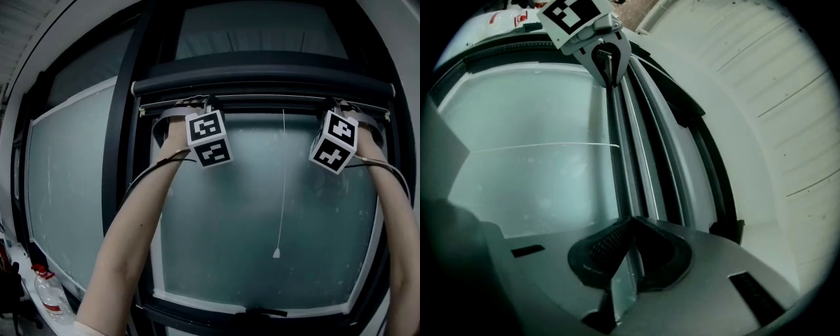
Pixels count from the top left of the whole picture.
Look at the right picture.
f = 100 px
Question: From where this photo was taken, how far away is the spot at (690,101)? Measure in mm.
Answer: 536 millimetres

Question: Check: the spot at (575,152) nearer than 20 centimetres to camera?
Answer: Yep

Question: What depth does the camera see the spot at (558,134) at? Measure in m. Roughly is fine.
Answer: 0.15 metres

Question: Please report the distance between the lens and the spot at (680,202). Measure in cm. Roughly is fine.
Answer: 13 centimetres

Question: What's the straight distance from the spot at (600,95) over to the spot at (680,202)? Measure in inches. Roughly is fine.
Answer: 13 inches

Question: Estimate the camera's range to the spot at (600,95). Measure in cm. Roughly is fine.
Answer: 25 centimetres

